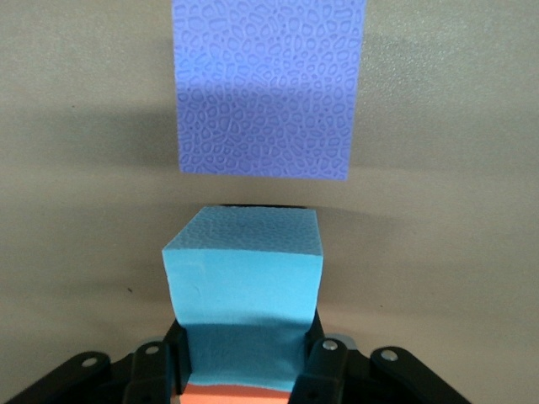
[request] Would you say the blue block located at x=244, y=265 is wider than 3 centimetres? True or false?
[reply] true
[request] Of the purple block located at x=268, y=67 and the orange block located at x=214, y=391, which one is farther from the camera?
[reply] I'd go with the orange block.
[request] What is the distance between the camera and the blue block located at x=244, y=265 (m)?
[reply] Depth: 0.117 metres.
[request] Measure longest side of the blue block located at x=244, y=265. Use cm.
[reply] That's around 8.0 centimetres.
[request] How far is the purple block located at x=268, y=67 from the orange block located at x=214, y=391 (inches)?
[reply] About 5.8 inches.
